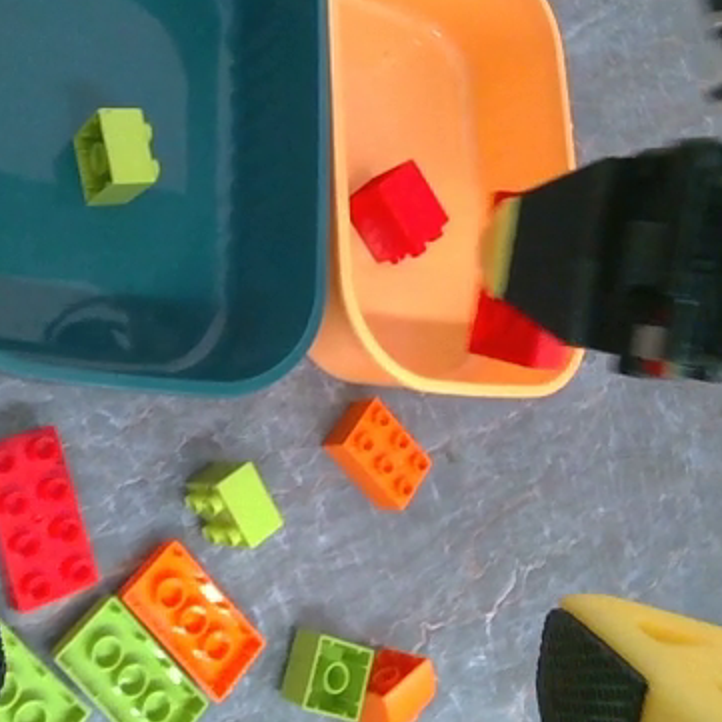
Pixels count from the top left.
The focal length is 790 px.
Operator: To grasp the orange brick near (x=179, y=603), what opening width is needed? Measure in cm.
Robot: 3.2
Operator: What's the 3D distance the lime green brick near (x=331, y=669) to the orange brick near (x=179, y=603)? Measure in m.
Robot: 0.083
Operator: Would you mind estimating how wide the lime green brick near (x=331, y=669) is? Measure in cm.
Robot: 3.7
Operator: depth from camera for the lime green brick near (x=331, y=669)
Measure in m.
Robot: 0.354
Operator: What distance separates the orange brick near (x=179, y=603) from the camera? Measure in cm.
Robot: 32.4
